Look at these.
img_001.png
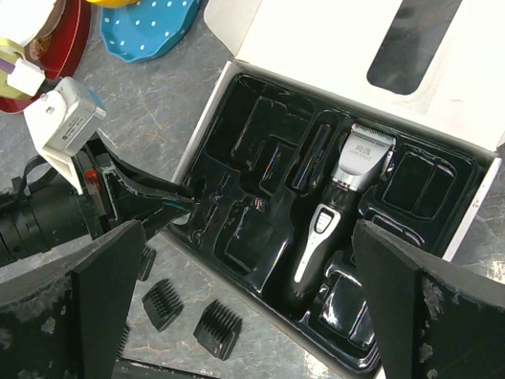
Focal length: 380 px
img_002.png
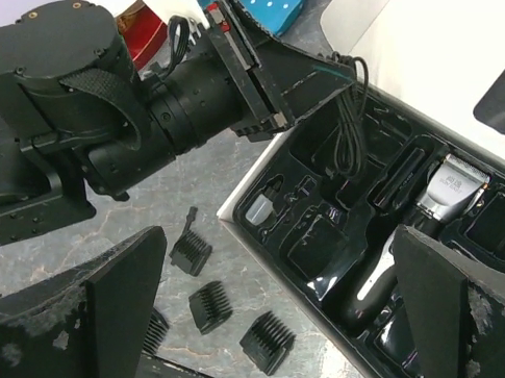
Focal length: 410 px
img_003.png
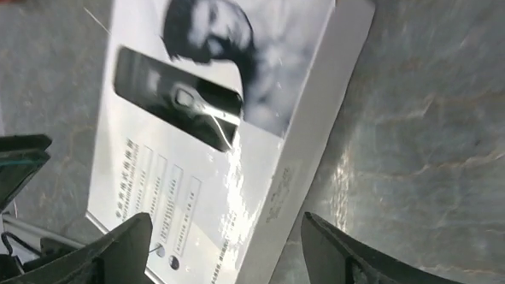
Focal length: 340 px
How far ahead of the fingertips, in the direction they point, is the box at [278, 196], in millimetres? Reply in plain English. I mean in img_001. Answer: I'd say 137 mm.
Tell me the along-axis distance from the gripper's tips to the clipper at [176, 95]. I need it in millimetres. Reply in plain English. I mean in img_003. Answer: 135 mm in the pointing direction.
